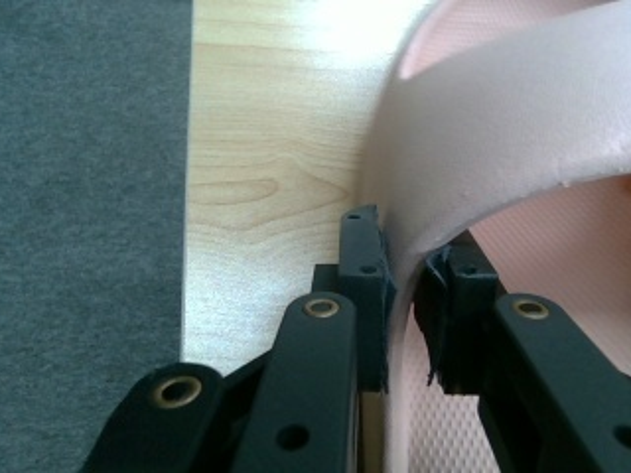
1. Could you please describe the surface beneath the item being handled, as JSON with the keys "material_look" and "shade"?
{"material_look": "wood grain", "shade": "light"}
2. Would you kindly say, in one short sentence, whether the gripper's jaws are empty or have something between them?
The jaws have something between them.
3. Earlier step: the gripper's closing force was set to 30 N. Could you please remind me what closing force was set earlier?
30 N
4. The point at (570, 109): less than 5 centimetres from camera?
No
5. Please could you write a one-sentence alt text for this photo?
A black gripper holds the edge of a pale pink container with a textured inside.
